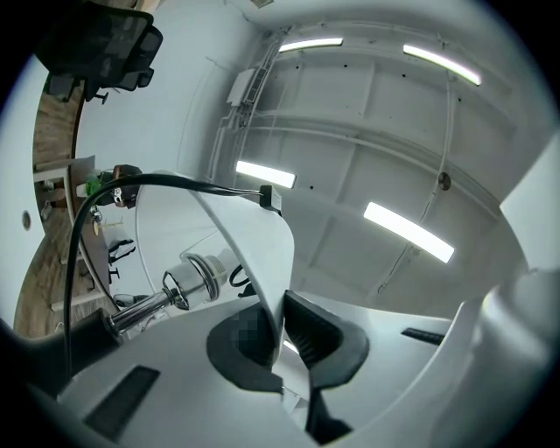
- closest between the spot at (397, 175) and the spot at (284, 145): the spot at (397, 175)
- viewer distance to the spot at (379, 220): 1.28 m
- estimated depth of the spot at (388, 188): 1.82 m
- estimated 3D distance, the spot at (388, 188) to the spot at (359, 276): 1.71 m
